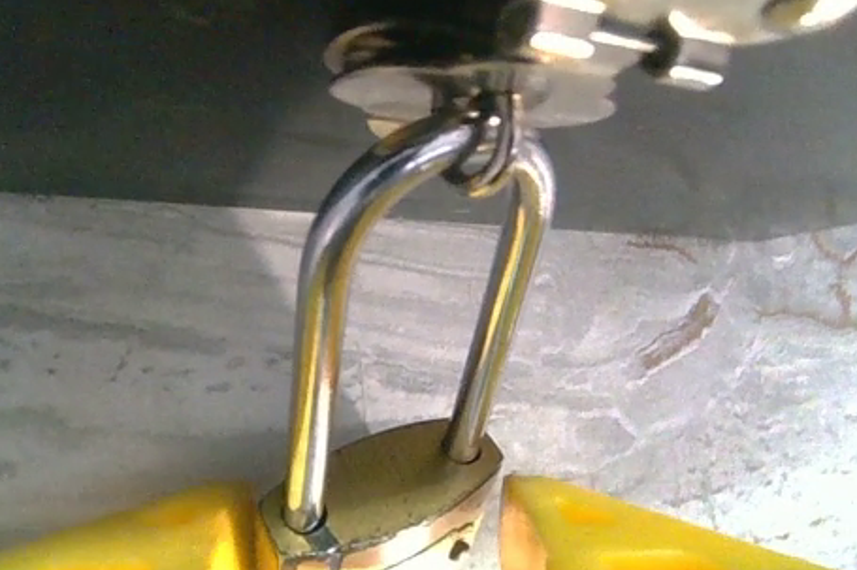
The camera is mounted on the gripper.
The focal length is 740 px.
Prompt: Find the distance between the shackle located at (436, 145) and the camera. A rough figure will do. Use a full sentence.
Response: The camera depth at the shackle located at (436, 145) is 6 centimeters.

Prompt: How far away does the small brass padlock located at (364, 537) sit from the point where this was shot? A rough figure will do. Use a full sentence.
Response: The small brass padlock located at (364, 537) is at a depth of 8 centimeters.

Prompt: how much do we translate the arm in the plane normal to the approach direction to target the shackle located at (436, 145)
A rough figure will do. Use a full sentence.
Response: Before approaching the shackle located at (436, 145), the arm must first move 0 centimeters to the right and 5 centimeters up.

